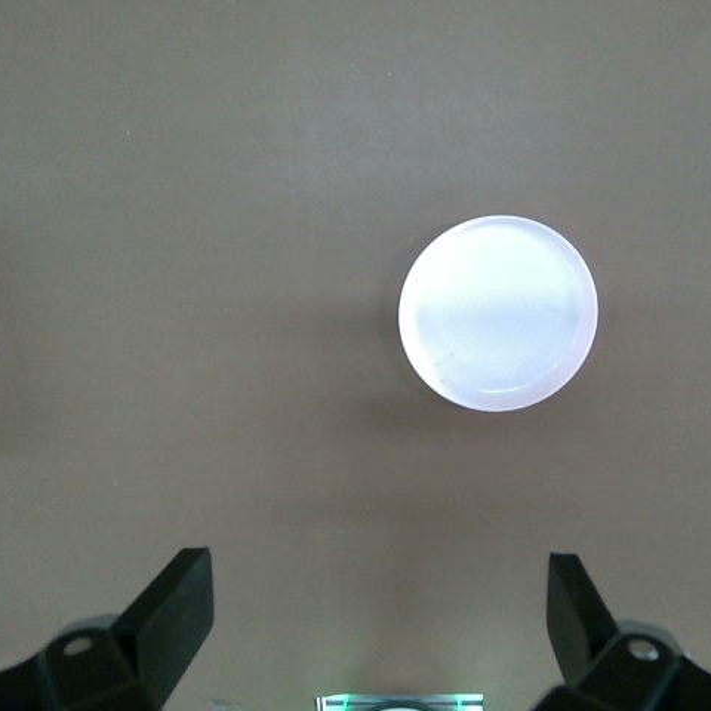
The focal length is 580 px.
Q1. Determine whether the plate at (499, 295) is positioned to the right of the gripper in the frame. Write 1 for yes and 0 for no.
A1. 1

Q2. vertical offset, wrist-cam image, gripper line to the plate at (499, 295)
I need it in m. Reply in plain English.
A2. 0.074 metres up.

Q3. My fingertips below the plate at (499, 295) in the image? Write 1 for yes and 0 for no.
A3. 1.

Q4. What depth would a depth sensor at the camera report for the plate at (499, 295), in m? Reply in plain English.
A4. About 0.540 metres.

